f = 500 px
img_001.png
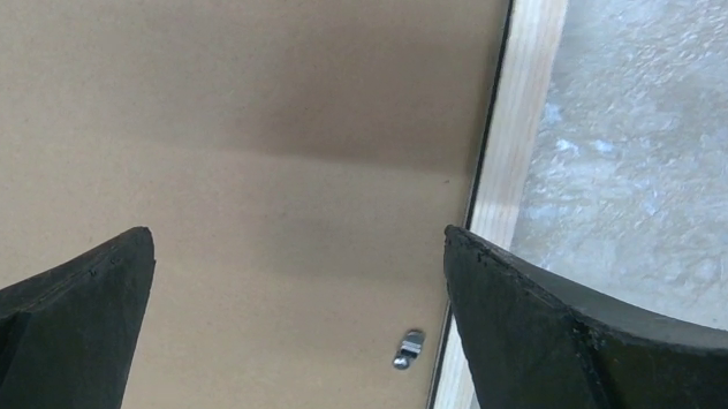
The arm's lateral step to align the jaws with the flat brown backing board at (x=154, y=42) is 0.05m to the left.
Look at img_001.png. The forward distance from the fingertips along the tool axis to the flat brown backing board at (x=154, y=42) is 0.07m.
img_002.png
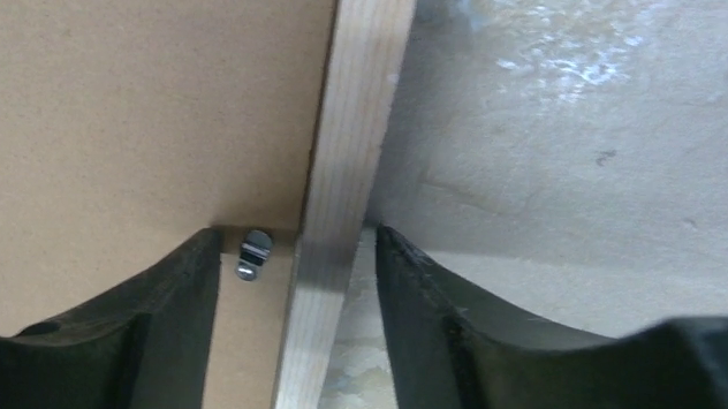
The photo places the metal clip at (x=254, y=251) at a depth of 0.16m.
